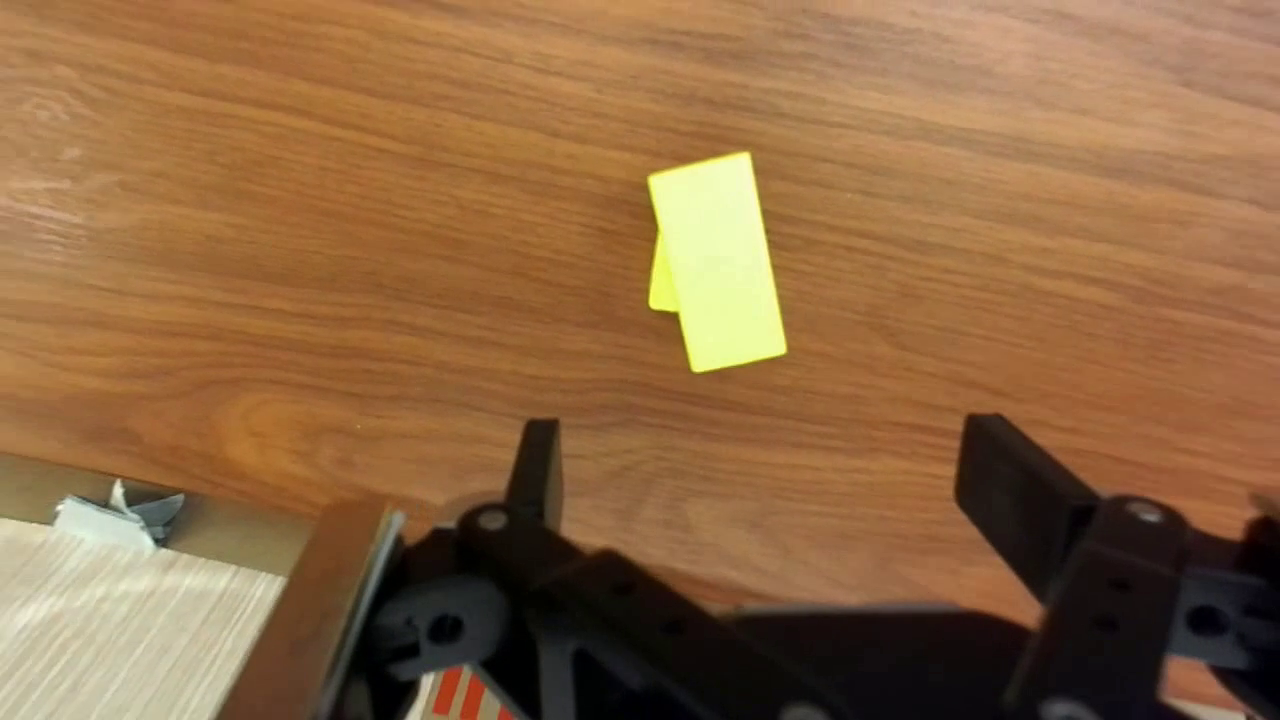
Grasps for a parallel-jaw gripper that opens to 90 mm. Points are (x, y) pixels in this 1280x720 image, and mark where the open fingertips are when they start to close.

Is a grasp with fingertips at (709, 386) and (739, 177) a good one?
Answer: No

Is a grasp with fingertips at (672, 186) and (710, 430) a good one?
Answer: No

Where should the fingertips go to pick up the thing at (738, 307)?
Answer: [[638, 268], [794, 232]]

